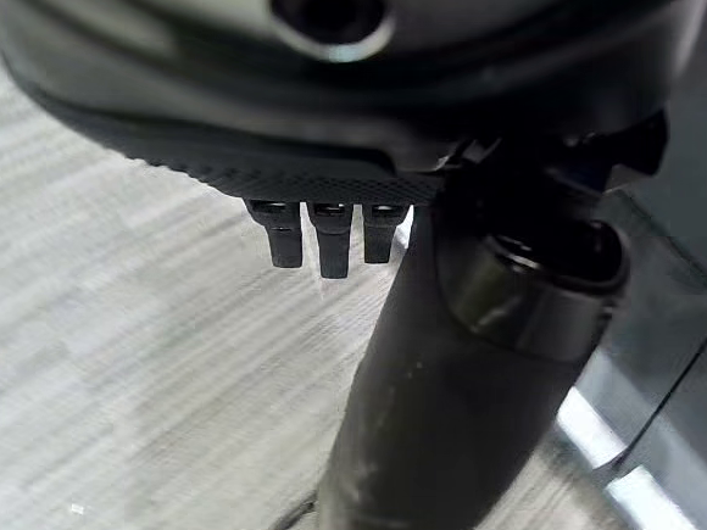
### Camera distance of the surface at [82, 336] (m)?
0.485

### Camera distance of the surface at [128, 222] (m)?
0.553

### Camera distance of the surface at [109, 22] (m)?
0.043

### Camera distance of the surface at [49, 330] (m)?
0.483

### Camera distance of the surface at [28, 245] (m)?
0.523

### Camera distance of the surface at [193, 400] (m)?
0.469

